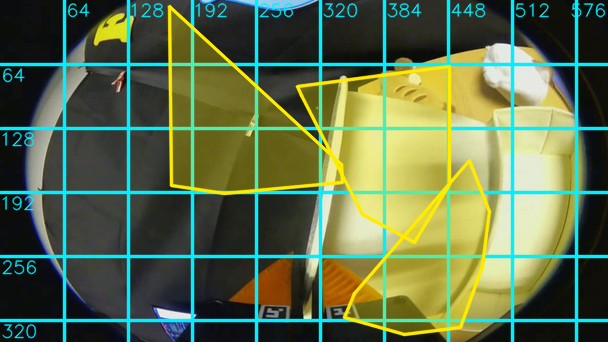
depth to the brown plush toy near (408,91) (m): 0.358
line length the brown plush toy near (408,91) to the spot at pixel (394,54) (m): 0.209
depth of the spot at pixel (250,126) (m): 0.774
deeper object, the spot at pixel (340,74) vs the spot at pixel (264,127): spot at pixel (264,127)
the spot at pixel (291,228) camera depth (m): 0.783
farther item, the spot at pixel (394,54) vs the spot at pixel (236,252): spot at pixel (236,252)
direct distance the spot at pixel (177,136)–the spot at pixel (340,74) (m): 0.651
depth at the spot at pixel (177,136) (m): 0.605
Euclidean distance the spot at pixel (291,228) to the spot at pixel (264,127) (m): 0.515
